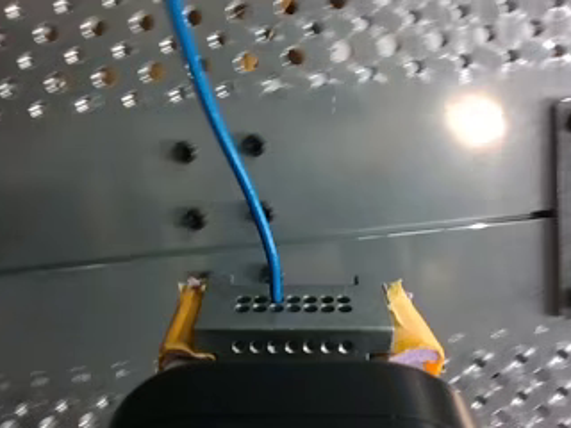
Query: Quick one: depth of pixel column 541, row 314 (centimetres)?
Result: 25.1 cm.
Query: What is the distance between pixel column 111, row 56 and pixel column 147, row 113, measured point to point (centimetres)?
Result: 2.7 cm.
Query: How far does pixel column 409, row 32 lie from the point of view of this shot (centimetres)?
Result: 22.6 cm.
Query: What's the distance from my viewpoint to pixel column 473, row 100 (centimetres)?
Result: 23.1 cm.
